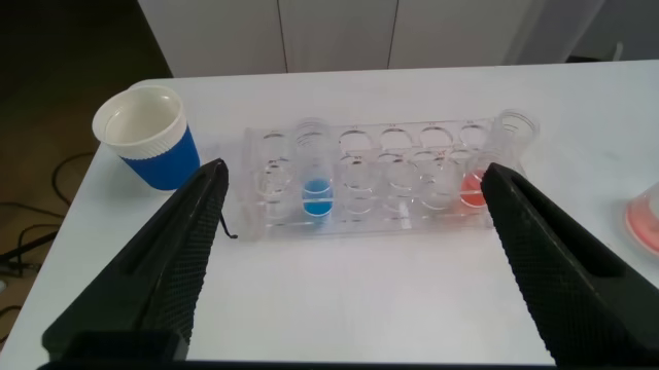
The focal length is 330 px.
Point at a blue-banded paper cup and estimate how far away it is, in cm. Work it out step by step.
Pixel: (140, 127)
Edges: (126, 163), (182, 101)
Span in the image = √((182 − 126)² + (163 − 101)²) = 84 px
True span ≈ 7.5 cm
Distance = focal length × true span / span in the image = 330 × 7.5 / 84 = 29.5 cm
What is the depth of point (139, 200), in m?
0.348
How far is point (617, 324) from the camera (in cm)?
6.3
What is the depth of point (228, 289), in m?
0.294
